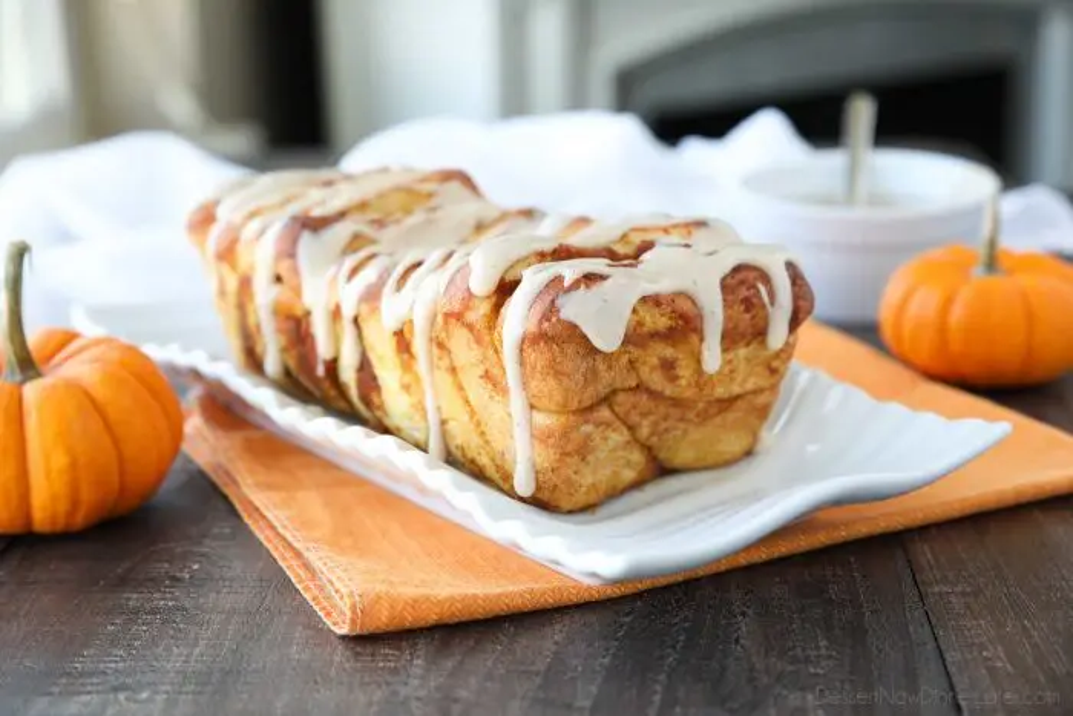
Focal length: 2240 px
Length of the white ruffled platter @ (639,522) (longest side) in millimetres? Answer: 351
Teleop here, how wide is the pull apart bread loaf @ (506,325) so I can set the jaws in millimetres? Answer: 102
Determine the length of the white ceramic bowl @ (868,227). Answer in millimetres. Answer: 127
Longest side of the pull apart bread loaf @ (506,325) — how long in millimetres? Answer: 227
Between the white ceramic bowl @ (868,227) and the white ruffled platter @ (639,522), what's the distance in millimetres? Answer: 306
